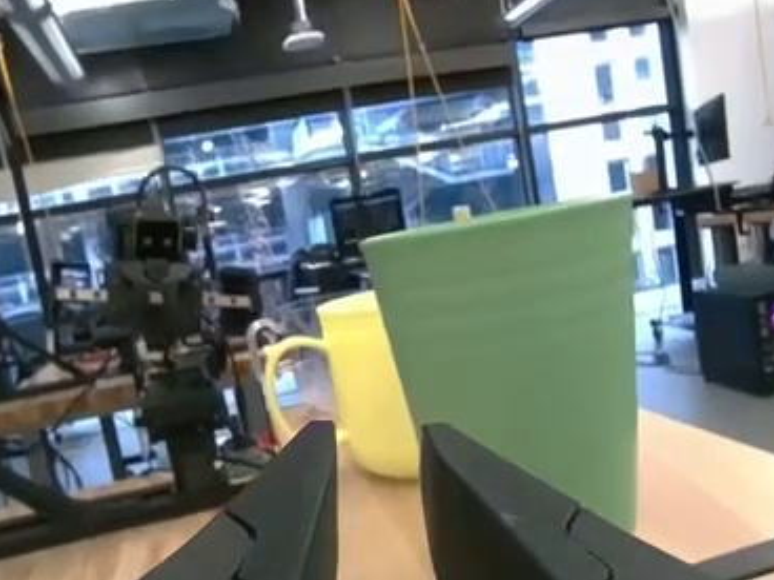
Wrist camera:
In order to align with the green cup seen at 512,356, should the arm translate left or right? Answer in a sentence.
Relative to the end effector, the green cup seen at 512,356 falls on the right.
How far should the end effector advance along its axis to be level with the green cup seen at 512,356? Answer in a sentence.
Along the gripper's pointing direction, the green cup seen at 512,356 lies ahead of the fingertips by 81 mm.
